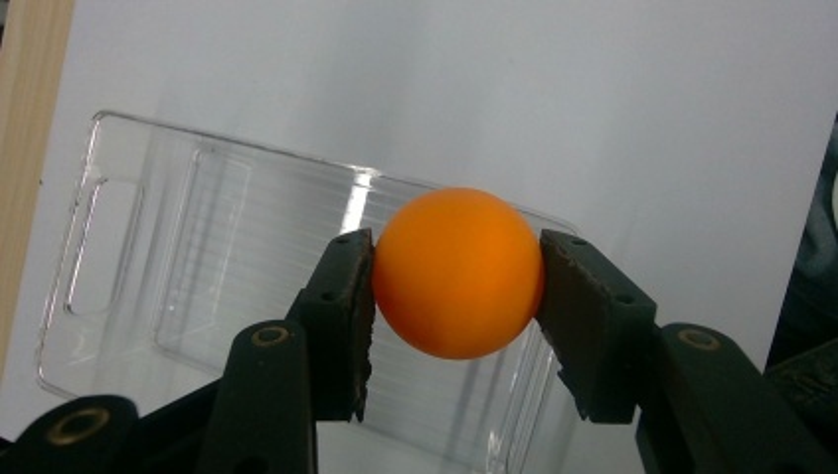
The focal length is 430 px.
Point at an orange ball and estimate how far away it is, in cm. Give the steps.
Pixel: (457, 267)
Edge pixels: (397, 212), (517, 332)
Size in the image = sqrt((517 - 397)**2 + (332 - 212)**2) = 170 px
Physical size ~ 3.4 cm
Distance from the camera = focal length * physical size / size in the image = 430 * 3.4 / 170 = 8.6 cm
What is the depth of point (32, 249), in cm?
34.3
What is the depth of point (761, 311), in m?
0.234
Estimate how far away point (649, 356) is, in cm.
6.8
